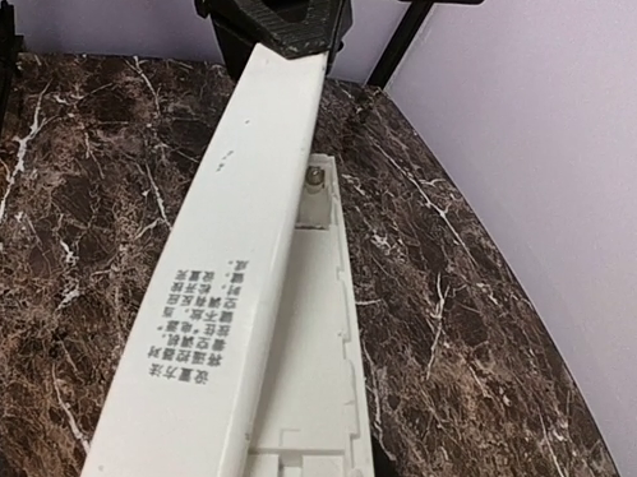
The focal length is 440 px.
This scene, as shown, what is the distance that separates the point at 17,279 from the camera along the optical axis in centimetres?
32.7

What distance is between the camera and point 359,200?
605mm

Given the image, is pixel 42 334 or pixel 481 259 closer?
pixel 42 334

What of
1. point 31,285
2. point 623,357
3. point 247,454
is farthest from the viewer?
point 623,357

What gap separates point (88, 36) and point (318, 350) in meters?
0.699

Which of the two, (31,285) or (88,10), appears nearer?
(31,285)

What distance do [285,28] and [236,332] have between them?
108 millimetres

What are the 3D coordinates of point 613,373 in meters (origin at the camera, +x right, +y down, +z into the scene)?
(0.445, 0.201, 0.536)

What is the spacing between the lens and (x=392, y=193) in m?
0.652

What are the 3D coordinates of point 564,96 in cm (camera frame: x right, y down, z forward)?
(39.1, -22.0, 59.1)

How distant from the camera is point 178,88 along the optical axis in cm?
60.4

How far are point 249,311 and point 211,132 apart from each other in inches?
20.79

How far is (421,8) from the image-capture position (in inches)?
31.24

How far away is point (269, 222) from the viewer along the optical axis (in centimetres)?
9.3

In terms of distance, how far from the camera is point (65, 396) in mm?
291

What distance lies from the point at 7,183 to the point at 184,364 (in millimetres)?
439

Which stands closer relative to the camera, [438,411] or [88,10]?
[438,411]

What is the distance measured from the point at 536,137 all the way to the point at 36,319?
721 mm

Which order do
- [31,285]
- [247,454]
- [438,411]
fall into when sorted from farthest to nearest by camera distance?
1. [438,411]
2. [31,285]
3. [247,454]

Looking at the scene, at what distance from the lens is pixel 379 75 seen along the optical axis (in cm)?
91.5

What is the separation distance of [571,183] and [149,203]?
59.5cm

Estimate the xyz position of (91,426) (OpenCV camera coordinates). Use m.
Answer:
(-0.174, 0.148, 0.286)

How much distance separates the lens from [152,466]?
0.063 metres
